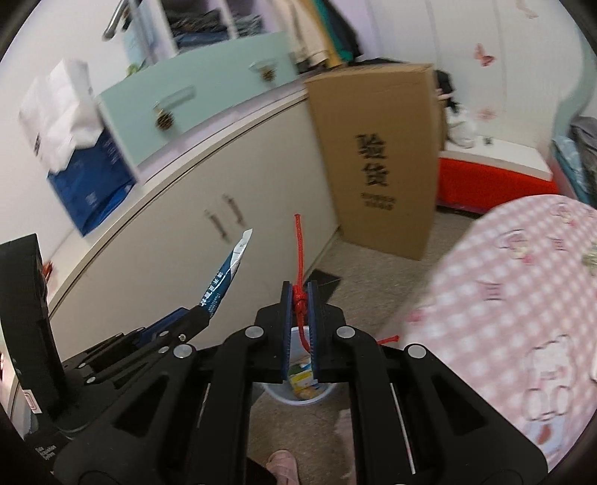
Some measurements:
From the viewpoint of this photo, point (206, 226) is 0.58 meters away.
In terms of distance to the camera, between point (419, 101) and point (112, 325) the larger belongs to point (419, 101).
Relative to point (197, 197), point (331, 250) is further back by 0.64 meters.
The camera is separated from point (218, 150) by 0.55 meters.
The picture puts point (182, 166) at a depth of 0.48 meters.
